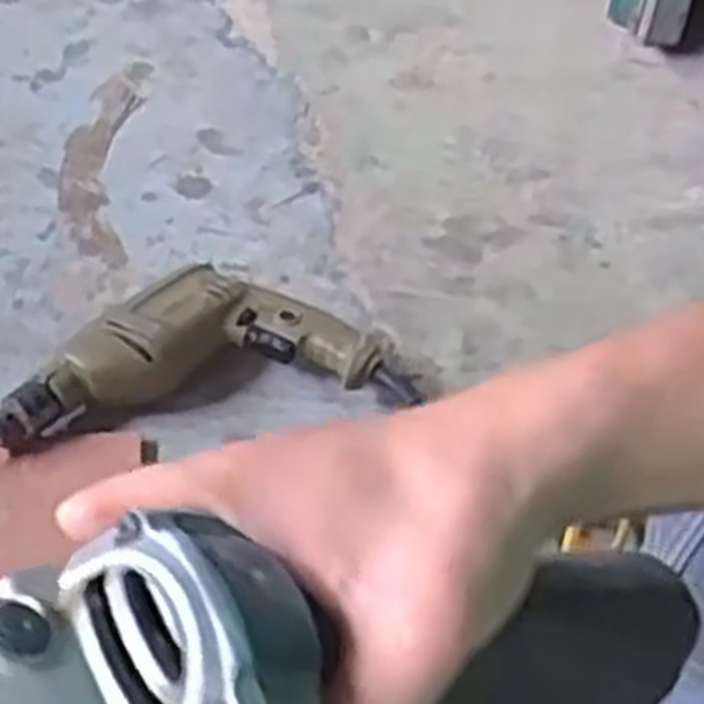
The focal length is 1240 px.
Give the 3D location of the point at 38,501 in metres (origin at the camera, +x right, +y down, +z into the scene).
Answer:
(-0.244, 0.116, 0.937)

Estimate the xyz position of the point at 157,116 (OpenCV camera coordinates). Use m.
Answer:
(-0.212, -0.255, 1.326)

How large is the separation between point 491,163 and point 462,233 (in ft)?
0.414

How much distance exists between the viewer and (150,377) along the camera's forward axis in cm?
98.6

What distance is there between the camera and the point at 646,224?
119.3cm

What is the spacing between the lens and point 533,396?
331 millimetres

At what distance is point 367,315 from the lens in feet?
3.663

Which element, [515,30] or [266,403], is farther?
[515,30]

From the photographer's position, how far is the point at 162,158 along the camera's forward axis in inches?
49.91

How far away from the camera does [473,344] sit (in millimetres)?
1066

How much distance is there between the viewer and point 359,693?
292mm

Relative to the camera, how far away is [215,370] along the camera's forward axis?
102.0 cm

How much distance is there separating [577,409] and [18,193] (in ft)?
3.277

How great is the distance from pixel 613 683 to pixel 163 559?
185 mm

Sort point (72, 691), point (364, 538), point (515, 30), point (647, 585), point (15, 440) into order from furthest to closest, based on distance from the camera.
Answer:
point (515, 30) > point (15, 440) > point (647, 585) > point (364, 538) > point (72, 691)

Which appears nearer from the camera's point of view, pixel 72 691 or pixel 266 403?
pixel 72 691

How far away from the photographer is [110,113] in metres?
1.315

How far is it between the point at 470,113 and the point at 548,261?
0.830 feet

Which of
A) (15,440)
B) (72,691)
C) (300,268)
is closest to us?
(72,691)

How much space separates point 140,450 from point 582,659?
2.091ft

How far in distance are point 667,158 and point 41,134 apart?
64.7 cm

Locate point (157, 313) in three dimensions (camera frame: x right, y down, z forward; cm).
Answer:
(-16.0, -3.1, 100.1)

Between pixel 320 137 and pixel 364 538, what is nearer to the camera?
pixel 364 538
